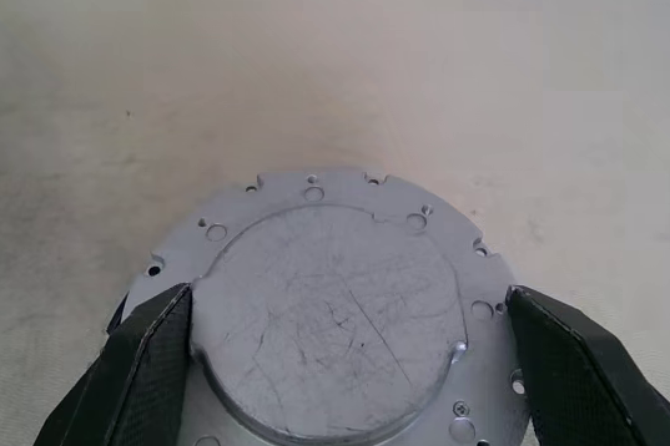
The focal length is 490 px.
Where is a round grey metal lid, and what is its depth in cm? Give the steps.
Pixel: (351, 399)
Edges: (194, 361), (512, 341)
Size in pixels = sqrt((512 - 194)^2 + (361 - 341)^2) = 319 px
Real size ≈ 6.0 cm
Depth = focal length * real size / size in pixels = 490 * 6.0 / 319 = 9.2 cm
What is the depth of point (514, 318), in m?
0.094
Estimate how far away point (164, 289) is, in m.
0.104
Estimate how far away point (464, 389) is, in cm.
8.8
